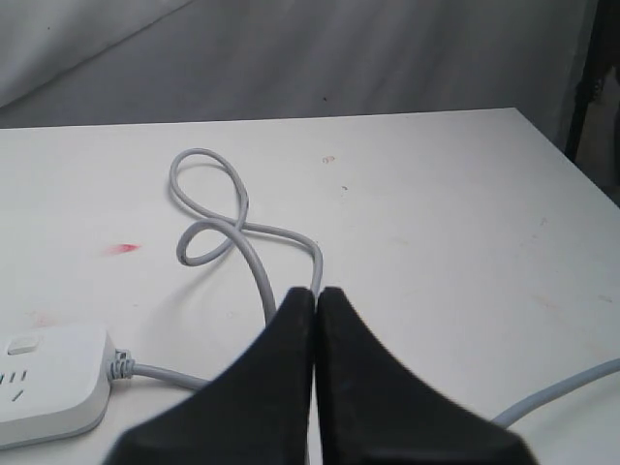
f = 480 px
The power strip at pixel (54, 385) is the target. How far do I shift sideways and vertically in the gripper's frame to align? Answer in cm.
Move the gripper 14.7 centimeters left and 11.8 centimeters down.
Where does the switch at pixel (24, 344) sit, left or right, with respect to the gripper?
Left, as far as I can tell.
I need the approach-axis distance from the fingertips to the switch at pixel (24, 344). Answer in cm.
15.8 centimeters ahead.
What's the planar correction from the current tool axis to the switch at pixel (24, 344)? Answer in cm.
To line the gripper up with the switch at pixel (24, 344) in its own frame, it should move 18.0 centimeters left and 11.2 centimeters down.
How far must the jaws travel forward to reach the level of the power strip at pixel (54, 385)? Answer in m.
Approximately 0.127 meters.
